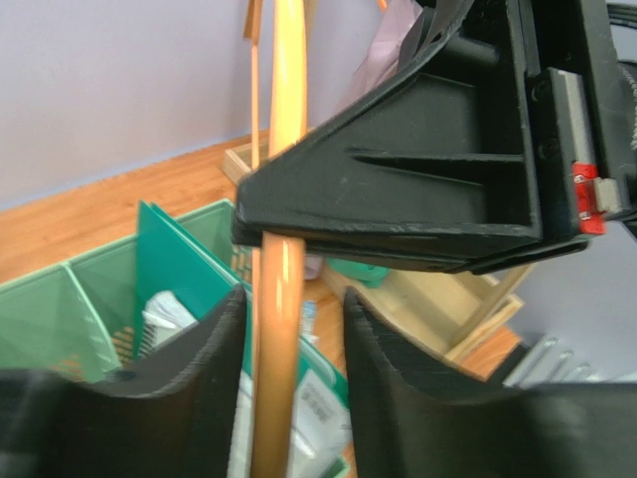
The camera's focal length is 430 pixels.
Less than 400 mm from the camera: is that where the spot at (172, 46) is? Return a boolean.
false

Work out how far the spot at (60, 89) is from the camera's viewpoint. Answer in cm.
Close to 65.4 cm.

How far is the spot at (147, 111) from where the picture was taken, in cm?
Its depth is about 78.8 cm.

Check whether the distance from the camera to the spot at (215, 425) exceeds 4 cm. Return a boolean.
true

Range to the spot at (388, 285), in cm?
76.3 cm, roughly.

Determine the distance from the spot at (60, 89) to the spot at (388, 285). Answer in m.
Roughly 0.625 m.

